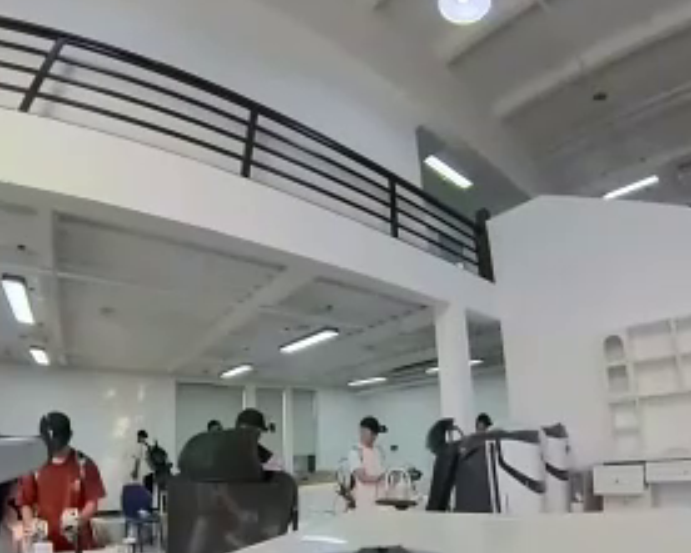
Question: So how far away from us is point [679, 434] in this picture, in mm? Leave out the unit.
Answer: 2263

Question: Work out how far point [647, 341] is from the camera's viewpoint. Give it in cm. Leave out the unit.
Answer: 270

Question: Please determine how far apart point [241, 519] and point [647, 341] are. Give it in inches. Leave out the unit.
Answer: 137

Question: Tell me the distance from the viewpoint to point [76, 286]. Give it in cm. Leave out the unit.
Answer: 341

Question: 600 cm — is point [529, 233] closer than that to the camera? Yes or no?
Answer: yes

